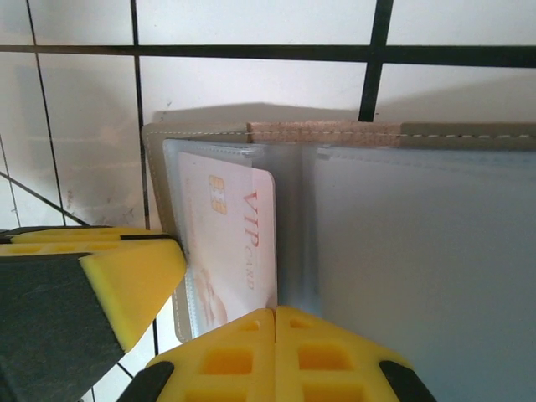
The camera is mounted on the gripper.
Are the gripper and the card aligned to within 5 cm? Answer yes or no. Yes.
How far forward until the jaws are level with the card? Approx. 3 cm.
